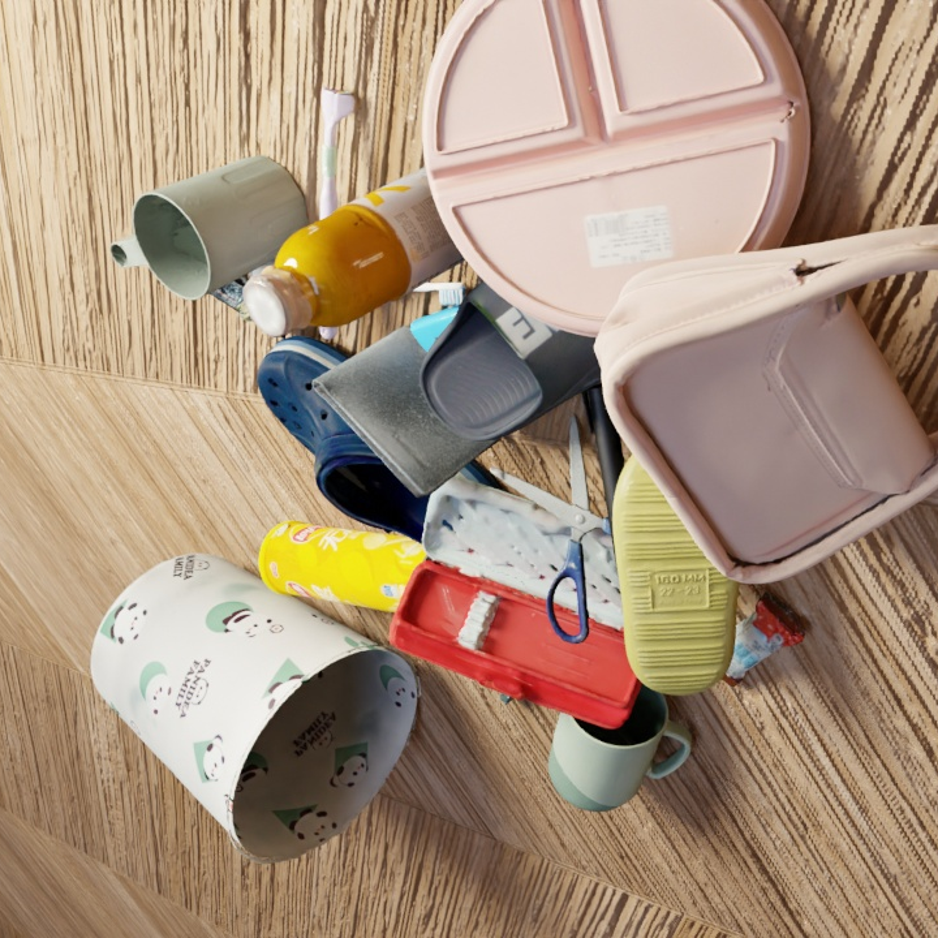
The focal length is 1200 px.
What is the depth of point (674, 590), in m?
0.784
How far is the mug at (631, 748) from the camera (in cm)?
98.9
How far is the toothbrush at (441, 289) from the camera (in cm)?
92.3
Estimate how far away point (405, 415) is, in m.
0.895
